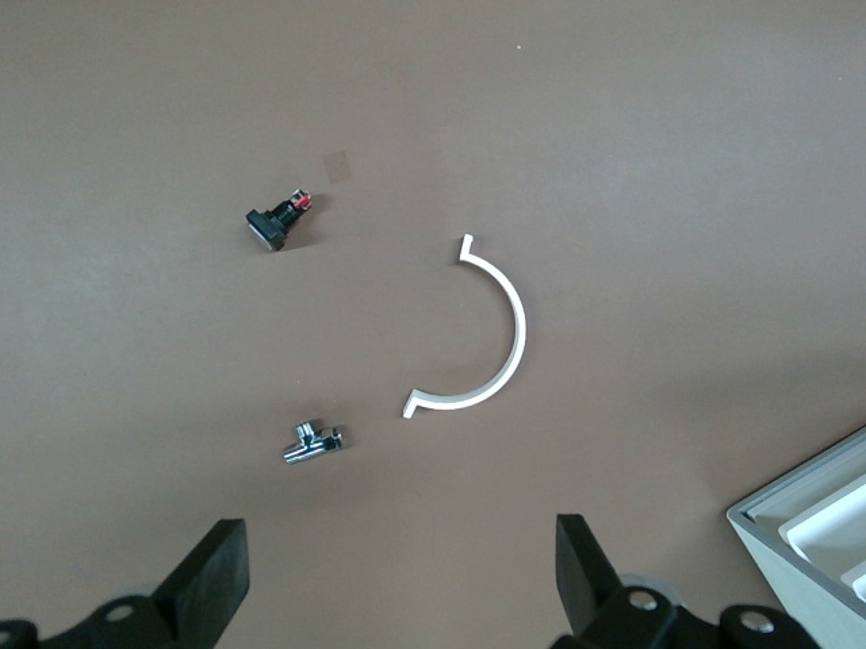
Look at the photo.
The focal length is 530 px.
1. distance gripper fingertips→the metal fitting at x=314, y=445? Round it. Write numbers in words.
forty centimetres
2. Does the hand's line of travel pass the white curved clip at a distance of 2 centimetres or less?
no
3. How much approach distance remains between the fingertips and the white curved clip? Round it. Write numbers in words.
thirty-six centimetres
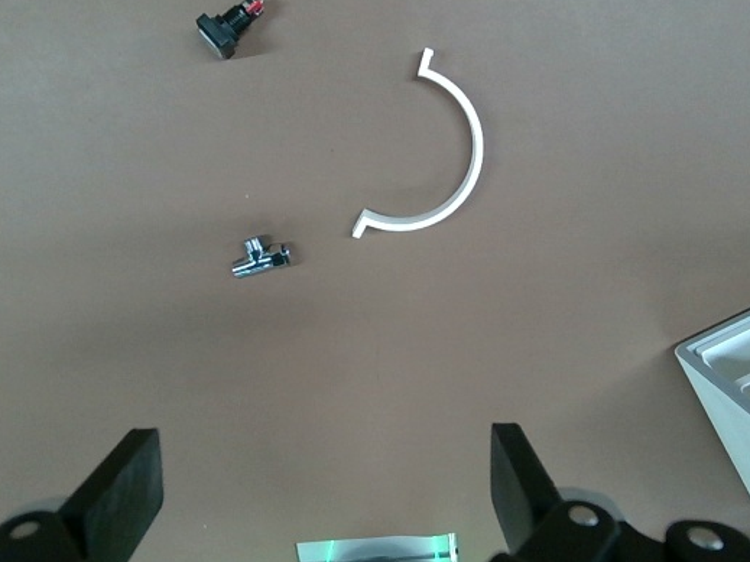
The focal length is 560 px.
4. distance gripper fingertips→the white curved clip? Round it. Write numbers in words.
forty centimetres
